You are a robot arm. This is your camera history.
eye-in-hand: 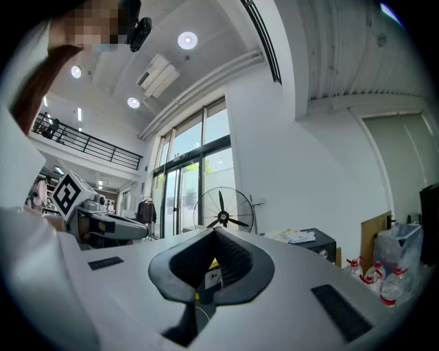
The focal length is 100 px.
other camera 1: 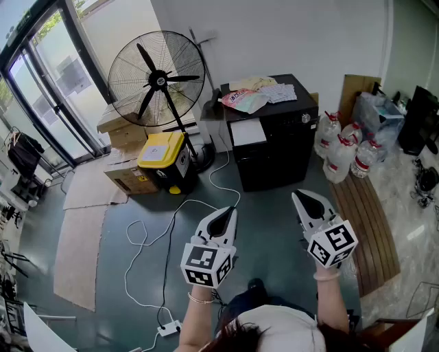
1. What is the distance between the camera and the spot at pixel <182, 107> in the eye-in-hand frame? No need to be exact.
~3.1 m.
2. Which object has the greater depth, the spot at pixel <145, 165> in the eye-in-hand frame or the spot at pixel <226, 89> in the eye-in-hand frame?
The spot at pixel <145, 165> in the eye-in-hand frame.
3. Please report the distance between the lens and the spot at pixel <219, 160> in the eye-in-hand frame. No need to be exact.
~2.3 m.
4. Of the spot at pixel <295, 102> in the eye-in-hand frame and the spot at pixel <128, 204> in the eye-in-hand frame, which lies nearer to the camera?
The spot at pixel <295, 102> in the eye-in-hand frame.
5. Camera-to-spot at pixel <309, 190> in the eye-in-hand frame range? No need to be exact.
~1.0 m.
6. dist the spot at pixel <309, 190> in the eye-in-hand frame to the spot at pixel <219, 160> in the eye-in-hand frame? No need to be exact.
~1.8 m.
